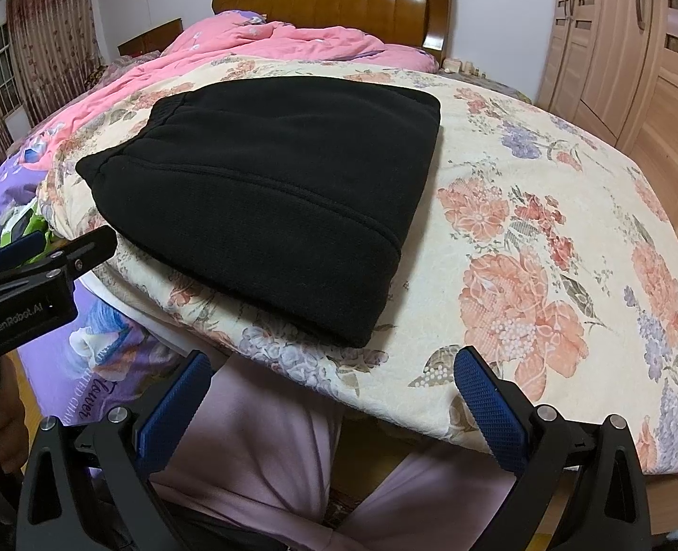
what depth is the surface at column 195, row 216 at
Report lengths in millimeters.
Looks like 146 mm.
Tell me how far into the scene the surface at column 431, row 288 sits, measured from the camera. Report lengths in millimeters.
Its depth is about 182 mm.
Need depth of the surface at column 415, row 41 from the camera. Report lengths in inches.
The camera is 48.6 in from the surface at column 415, row 41.
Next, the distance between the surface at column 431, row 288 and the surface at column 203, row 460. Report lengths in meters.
0.234 m
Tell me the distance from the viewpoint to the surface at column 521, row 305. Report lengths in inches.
6.7 in from the camera.
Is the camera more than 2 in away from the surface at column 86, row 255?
Yes.
